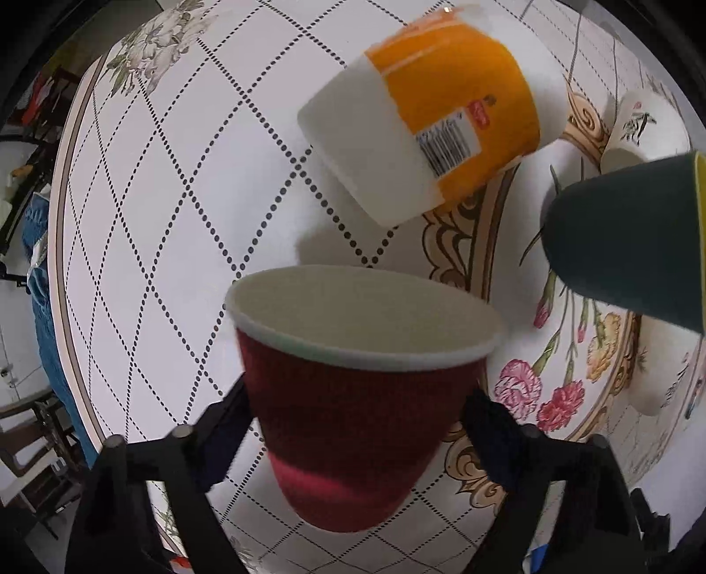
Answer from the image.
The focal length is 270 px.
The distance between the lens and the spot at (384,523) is 7.9 inches.
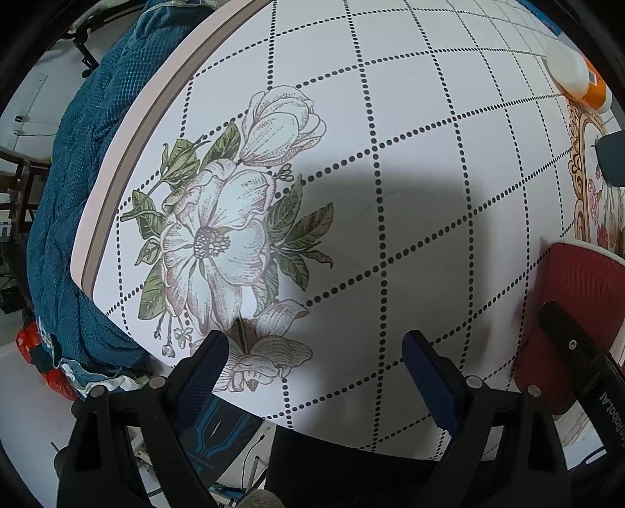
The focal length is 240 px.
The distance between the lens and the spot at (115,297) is 5.3 inches.
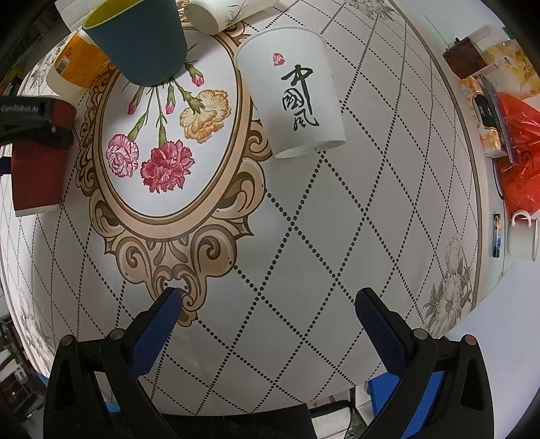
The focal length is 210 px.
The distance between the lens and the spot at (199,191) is 6.6 inches.
